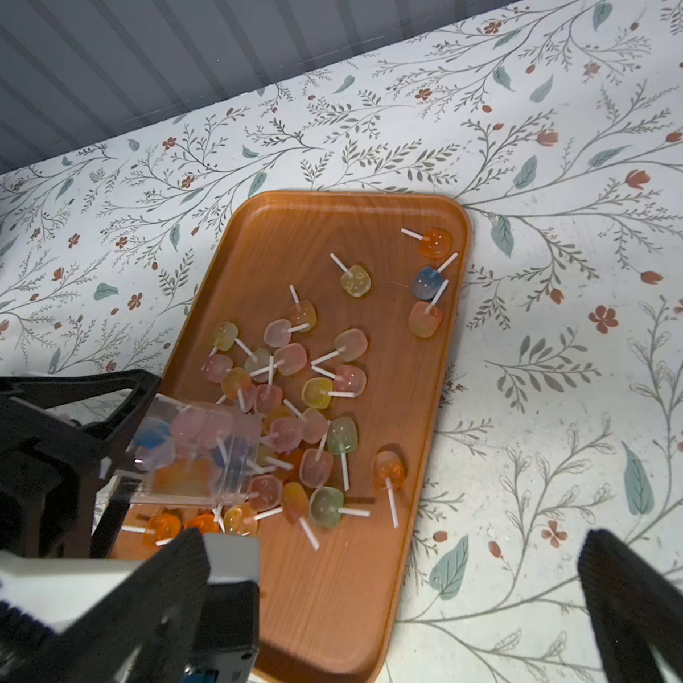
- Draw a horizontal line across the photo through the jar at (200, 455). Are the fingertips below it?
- Yes.
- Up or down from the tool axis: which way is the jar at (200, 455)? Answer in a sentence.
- Go down.
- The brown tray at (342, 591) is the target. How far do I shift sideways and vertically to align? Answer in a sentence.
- Shift 34mm to the left and 138mm down.
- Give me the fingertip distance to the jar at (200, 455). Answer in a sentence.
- Distance is 155mm.
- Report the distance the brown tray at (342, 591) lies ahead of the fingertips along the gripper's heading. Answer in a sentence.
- The brown tray at (342, 591) is 75mm ahead.
